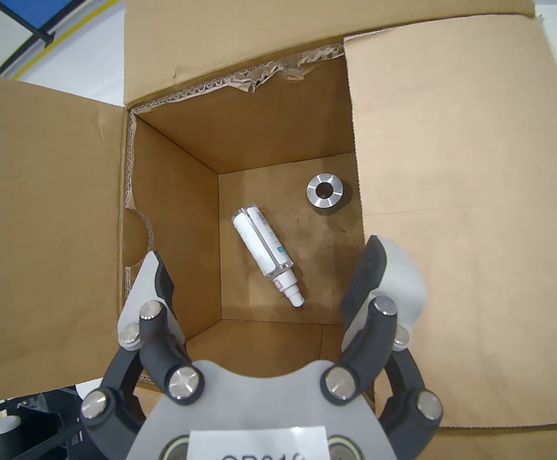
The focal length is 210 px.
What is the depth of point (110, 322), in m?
0.192
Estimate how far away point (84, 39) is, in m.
1.522
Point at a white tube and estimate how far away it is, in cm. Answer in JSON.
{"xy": [263, 248], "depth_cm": 26.1}
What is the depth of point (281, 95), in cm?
18.6
